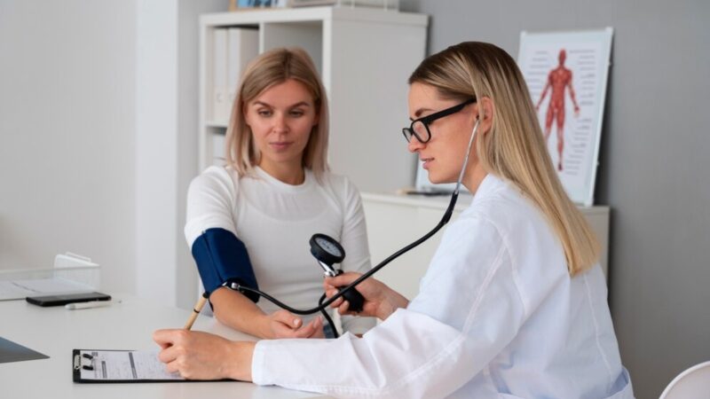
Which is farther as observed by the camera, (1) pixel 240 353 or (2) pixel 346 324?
(2) pixel 346 324

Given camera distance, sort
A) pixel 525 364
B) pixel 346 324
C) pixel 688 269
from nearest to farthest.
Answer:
pixel 525 364 < pixel 346 324 < pixel 688 269

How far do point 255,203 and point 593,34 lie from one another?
139cm

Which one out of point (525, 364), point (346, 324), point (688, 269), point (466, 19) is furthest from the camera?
point (466, 19)

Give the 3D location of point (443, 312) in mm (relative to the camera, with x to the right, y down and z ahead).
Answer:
(139, 179, 1547)

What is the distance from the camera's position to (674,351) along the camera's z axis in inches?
121

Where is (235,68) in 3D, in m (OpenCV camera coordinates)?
(-0.50, -0.55, 4.12)

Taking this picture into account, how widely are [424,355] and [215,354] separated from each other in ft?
1.29

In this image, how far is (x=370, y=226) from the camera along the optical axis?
3.61 m

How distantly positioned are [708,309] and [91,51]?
2.75 metres

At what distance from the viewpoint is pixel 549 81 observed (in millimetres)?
3352

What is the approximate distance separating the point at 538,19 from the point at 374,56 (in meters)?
0.67

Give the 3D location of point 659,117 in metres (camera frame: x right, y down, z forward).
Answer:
(0.95, -0.26, 3.06)

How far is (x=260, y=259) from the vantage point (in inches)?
96.1

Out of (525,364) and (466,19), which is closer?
(525,364)

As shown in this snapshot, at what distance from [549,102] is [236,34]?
4.63 ft

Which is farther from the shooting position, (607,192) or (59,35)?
(59,35)

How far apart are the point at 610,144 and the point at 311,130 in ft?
3.72

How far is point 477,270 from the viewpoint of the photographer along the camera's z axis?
157 centimetres

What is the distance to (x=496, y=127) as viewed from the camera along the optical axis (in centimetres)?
171

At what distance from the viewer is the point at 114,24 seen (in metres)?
4.32

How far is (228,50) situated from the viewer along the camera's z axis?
4121mm

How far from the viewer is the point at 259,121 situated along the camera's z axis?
248 cm
